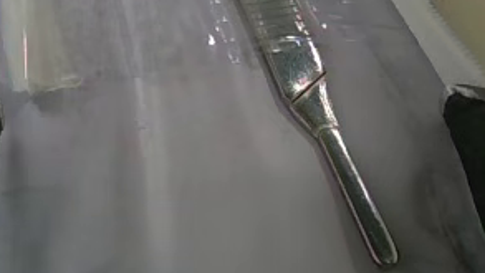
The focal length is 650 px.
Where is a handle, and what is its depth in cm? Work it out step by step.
Position in the image: (379, 242)
Endpoints: (326, 128), (390, 266)
Size in the image = sqrt((390 - 326)^2 + (266 - 128)^2) = 152 px
Real size ≈ 2.3 cm
Distance from the camera = focal length * real size / size in the image = 650 * 2.3 / 152 = 9.8 cm
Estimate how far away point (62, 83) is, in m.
0.113
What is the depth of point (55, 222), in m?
0.094
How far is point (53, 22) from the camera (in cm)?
12.1
